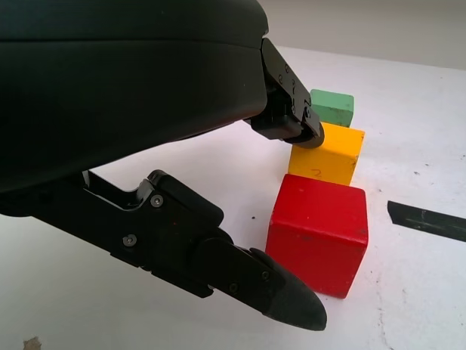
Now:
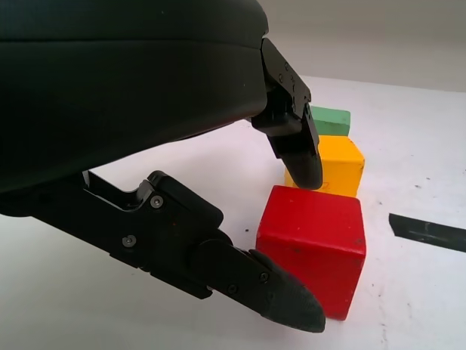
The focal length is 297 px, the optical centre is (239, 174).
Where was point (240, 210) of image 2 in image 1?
[245, 197]
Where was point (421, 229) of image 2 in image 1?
[417, 217]
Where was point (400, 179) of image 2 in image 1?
[400, 165]
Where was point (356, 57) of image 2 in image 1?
[360, 31]
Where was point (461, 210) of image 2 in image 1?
[457, 198]
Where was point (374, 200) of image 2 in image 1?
[374, 187]
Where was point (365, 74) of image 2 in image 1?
[367, 49]
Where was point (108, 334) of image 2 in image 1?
[127, 318]
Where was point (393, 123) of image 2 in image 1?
[394, 105]
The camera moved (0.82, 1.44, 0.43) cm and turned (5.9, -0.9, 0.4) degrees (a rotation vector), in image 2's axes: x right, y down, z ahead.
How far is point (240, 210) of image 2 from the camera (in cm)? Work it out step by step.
In image 1: (245, 197)
Lens distortion: small
Corrected for the turn = (245, 197) rotated by (-5.9, 0.9, -0.4) degrees = (250, 228)
Parallax in y = 228 - 210 = 18 px
Pixels from centre = 228 - 174 = 54 px
Depth = (focal length * move down - pixels from centre * move ahead) / parallax = (297 * 1.44 - 54 * 0.43) / 18 = (427.68 - 23.22) / 18 = 404.46 / 18 = 22.5 cm
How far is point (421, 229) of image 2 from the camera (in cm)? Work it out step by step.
In image 1: (417, 217)
Lens distortion: small
Corrected for the turn = (417, 217) rotated by (-5.9, 0.9, -0.4) degrees = (428, 248)
Parallax in y = 248 - 229 = 19 px
Pixels from centre = 248 - 174 = 74 px
Depth = (focal length * move down - pixels from centre * move ahead) / parallax = (297 * 1.44 - 74 * 0.43) / 19 = (427.68 - 31.82) / 19 = 395.86 / 19 = 20.8 cm
